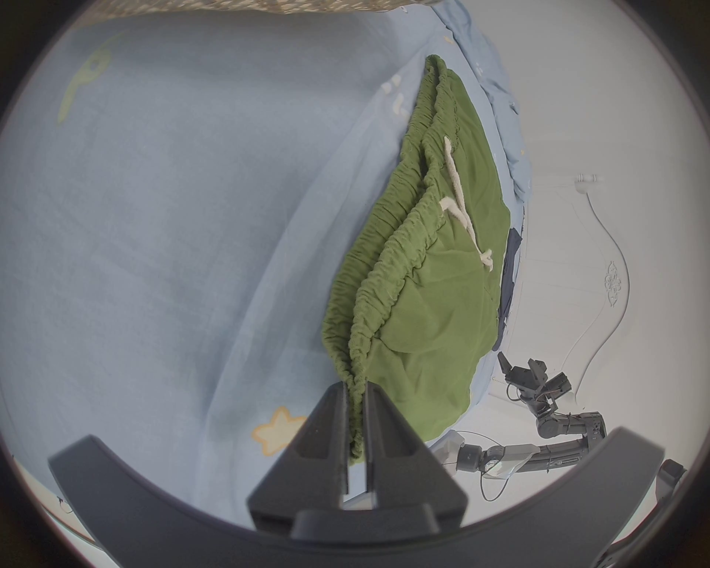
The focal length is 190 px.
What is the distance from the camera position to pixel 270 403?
87 mm

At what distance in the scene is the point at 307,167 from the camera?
0.269 feet

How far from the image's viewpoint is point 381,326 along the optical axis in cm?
10.7

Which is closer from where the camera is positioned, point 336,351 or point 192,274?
point 192,274

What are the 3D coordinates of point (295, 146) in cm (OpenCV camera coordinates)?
(-2.8, -6.5, 7.6)

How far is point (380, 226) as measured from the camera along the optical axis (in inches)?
4.16

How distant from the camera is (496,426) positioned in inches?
24.46

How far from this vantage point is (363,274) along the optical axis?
10.1cm

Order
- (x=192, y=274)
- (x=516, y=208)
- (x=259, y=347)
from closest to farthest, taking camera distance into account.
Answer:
(x=192, y=274) < (x=259, y=347) < (x=516, y=208)

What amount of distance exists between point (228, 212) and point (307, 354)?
7.9 cm

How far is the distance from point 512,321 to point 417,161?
3.485 ft

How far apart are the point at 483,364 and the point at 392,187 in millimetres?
666

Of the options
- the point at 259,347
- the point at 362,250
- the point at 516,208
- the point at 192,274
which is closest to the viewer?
the point at 192,274

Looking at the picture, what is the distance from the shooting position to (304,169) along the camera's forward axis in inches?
3.21

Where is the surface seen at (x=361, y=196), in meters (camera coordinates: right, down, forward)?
(0.004, -0.051, 0.106)

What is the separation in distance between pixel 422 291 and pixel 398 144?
0.107m

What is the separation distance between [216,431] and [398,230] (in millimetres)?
143

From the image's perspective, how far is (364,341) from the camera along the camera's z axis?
95 millimetres

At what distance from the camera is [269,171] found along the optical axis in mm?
72

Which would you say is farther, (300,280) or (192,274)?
(300,280)

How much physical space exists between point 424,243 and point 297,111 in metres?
0.103

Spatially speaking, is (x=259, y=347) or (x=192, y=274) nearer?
(x=192, y=274)

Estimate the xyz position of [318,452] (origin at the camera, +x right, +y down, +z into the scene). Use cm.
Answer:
(-1.2, 5.3, 4.8)
